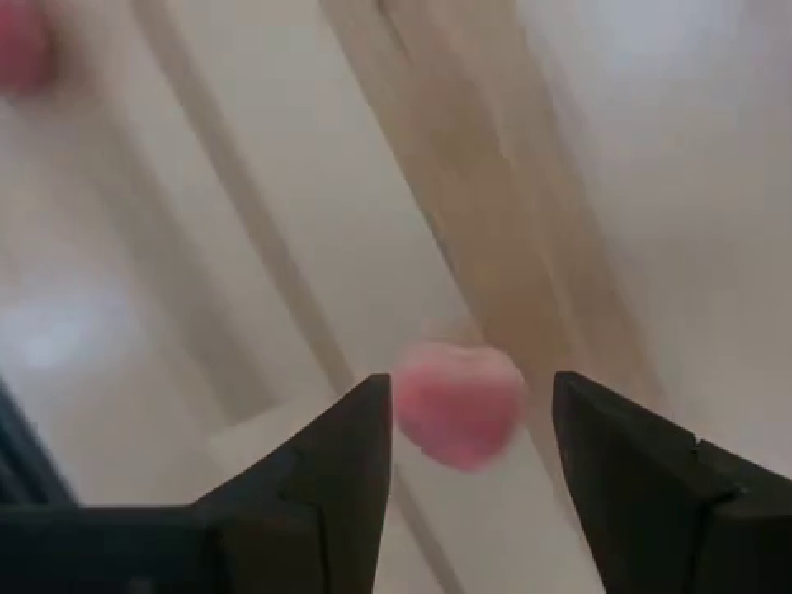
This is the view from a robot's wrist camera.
What is the small pink fruit at (462,410)'s position relative to the fingertips, in the tool frame? Answer in m. Number only. Use signs: + is right and up and forward.
Answer:
(-0.002, -0.008, +0.005)
